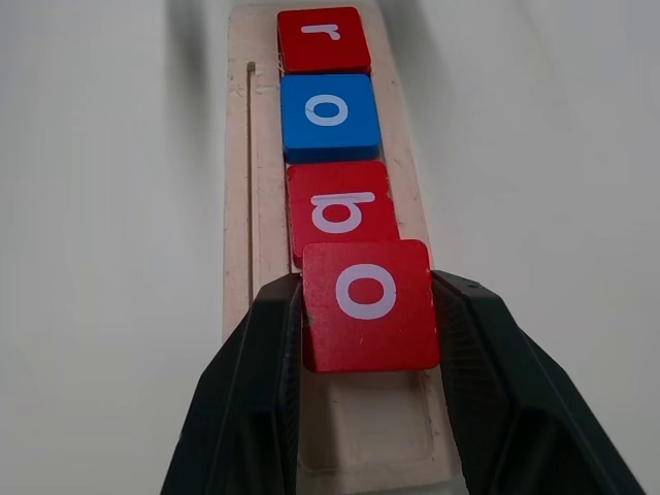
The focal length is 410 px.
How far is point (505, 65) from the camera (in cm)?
16.5
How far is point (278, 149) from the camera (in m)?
0.135
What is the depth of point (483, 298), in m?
0.078
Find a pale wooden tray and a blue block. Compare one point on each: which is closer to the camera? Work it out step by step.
Pale wooden tray: at (374, 430), depth ≈ 10.6 cm
Blue block: at (328, 110), depth ≈ 13.6 cm
Comparison: 10.6 < 13.6
Closer to the camera: pale wooden tray
